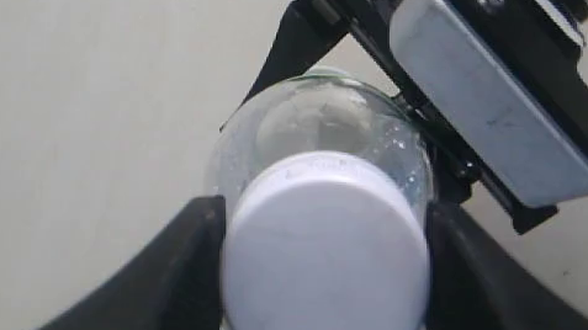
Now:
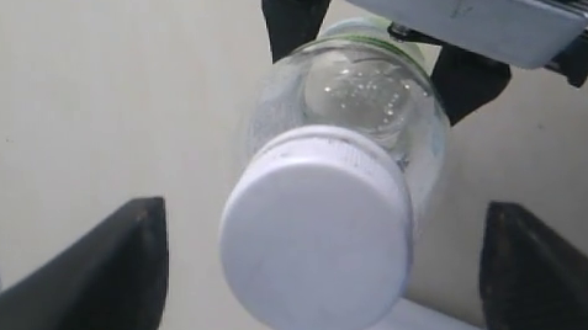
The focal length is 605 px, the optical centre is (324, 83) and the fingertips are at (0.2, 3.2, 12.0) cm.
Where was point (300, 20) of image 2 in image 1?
[310, 49]
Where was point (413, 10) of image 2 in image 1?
[456, 99]
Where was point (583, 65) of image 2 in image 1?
[533, 218]
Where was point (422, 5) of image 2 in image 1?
[468, 99]
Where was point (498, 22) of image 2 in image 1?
[527, 150]
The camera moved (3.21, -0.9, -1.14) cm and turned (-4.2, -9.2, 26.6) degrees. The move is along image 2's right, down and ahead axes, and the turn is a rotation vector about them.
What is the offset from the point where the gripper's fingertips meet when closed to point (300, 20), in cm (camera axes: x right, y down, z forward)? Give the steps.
Same point in image 1: (310, 49)
Lens distortion: small
Corrected for the turn = (310, 49) rotated by (4.2, 9.2, -26.6) degrees = (380, -7)
Parallax in x = 380 - 300 = 80 px
Pixels from centre = 380 - 324 = 56 px
Depth = (focal length · move right - pixels from centre · move ahead) / parallax = (605 · 3.21 - 56 · (-1.14)) / 80 = (1942.05 - (-63.84)) / 80 = 2005.89 / 80 = 25.1 cm
Right of the camera = (x - centre x) · depth / focal length = (300 - 324) · 25.1 / 605 = -1.0 cm
Down from the camera = (y - centre y) · depth / focal length = (20 - 83) · 25.1 / 605 = -2.6 cm
From the fingertips = (right, down, depth) - fingertips = (-1.0, -2.6, 25.1) - (0.2, 3.2, 12.0) = (-1.2, -5.8, 13.1) cm
Is that point where the fingertips would close? no
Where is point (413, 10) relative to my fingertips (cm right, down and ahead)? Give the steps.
Same point in image 1: (456, 99)
Lens distortion: small
Corrected for the turn = (456, 99) rotated by (4.2, 9.2, -26.6) degrees = (542, -31)
Parallax in x = 542 - 413 = 129 px
Pixels from centre = 542 - 324 = 218 px
Depth = (focal length · move right - pixels from centre · move ahead) / parallax = (605 · 3.21 - 218 · (-1.14)) / 129 = (1942.05 - (-248.52)) / 129 = 2190.57 / 129 = 17.0 cm
Right of the camera = (x - centre x) · depth / focal length = (413 - 324) · 17.0 / 605 = 2.5 cm
Down from the camera = (y - centre y) · depth / focal length = (10 - 83) · 17.0 / 605 = -2.1 cm
From the fingertips = (right, down, depth) - fingertips = (2.5, -2.1, 17.0) - (0.2, 3.2, 12.0) = (2.3, -5.3, 5.0) cm
Is that point where the fingertips would close? no
